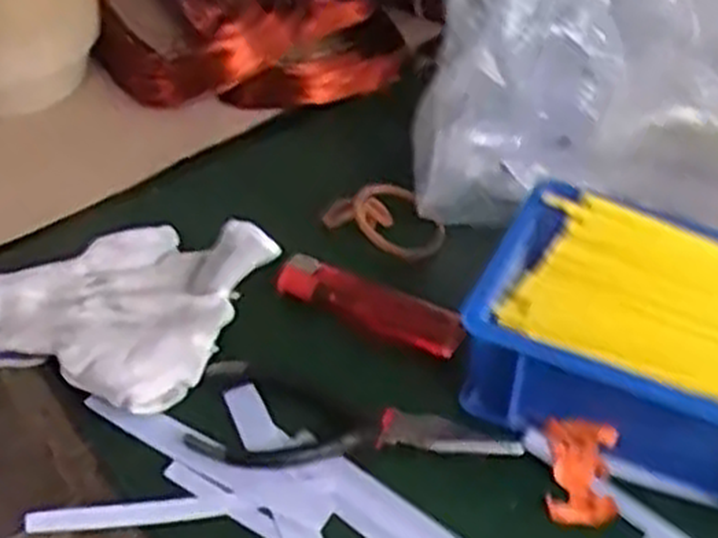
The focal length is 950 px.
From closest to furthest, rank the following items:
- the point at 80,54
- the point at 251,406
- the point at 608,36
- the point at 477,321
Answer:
1. the point at 477,321
2. the point at 251,406
3. the point at 608,36
4. the point at 80,54

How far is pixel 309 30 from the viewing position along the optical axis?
564 mm

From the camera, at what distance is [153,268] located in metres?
0.421

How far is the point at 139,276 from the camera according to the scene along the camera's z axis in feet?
1.365

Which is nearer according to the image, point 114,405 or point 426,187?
point 114,405

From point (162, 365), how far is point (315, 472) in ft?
0.249

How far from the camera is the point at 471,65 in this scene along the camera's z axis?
0.433 meters

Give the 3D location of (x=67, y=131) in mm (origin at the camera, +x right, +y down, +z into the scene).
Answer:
(-176, -83, 574)

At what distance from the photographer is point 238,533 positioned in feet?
1.142

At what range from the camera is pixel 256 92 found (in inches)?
21.68

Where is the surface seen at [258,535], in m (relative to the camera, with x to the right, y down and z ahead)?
(-0.037, 0.098, 0.348)

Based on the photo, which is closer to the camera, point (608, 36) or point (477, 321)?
point (477, 321)

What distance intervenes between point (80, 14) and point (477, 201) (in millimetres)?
247

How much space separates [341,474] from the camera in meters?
0.363

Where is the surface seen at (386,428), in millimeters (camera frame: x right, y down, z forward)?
(11, 63, 373)

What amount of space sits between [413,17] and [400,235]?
203mm

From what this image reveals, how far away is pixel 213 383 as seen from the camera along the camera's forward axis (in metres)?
0.394

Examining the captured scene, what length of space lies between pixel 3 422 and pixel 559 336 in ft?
4.055

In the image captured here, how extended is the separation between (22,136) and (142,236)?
0.188 meters

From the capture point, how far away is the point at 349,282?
428 millimetres

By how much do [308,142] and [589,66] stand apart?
0.560ft

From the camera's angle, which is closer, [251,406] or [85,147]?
[251,406]

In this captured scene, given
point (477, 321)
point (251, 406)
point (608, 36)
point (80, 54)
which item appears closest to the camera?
point (477, 321)
